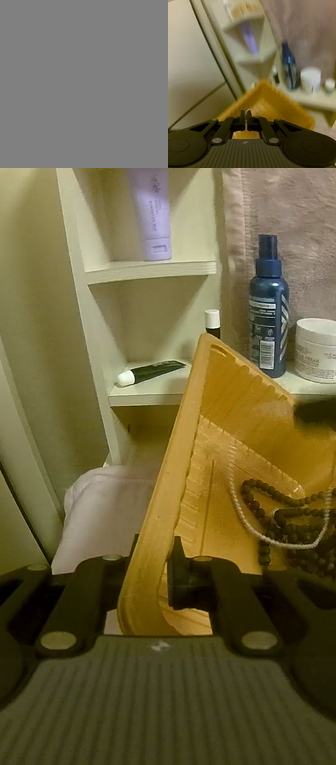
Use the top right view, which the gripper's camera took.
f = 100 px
pixel (210, 84) z-depth: 19.9 inches
the tray located at (278, 105) depth value: 11.1 inches
distance from camera to pixel (197, 114): 18.0 inches
depth to pixel (241, 63): 13.9 inches
depth of pixel (168, 67): 12.9 inches
pixel (324, 92) camera distance: 8.8 inches
depth reading for pixel (178, 24): 12.5 inches
depth to pixel (313, 90): 9.0 inches
